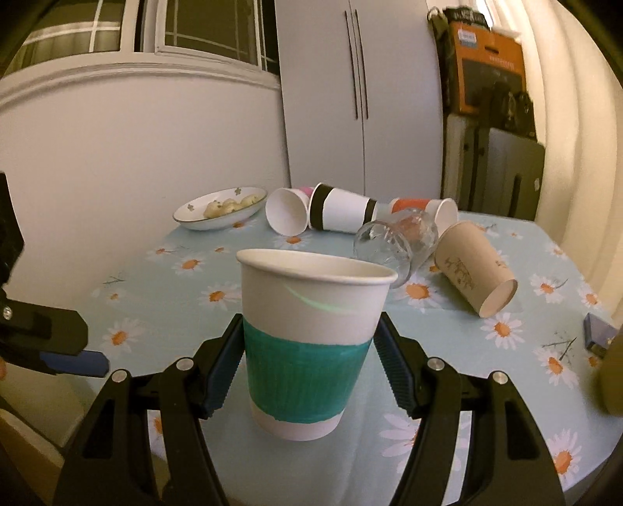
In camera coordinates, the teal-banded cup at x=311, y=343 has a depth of 0.082 meters.
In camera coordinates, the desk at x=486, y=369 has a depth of 0.139 meters.
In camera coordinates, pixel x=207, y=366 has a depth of 0.076 meters.
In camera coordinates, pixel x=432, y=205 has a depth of 0.267 meters.
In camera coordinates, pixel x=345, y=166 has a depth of 1.443 meters.
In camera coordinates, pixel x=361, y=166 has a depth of 1.413 meters.
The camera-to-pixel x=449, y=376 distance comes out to 0.064 meters.
